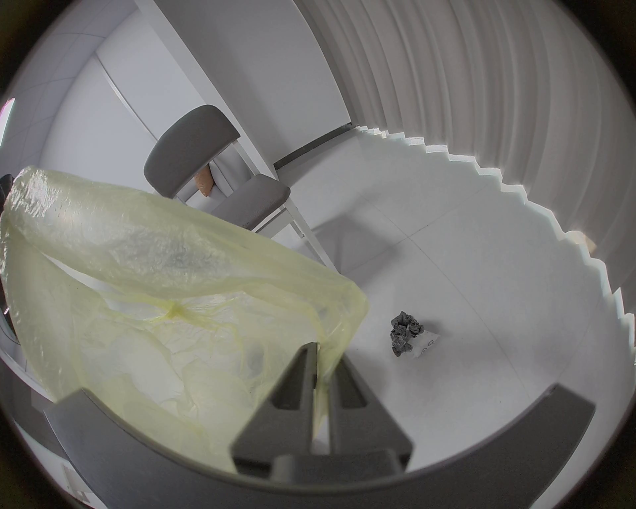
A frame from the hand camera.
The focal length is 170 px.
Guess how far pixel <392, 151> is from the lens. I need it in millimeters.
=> 1166
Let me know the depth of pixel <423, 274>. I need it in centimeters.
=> 57.5
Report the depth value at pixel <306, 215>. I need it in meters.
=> 1.095
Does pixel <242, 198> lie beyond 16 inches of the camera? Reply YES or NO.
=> YES.
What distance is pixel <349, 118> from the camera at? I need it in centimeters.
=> 172.6
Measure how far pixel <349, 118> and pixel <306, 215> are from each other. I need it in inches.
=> 62.8
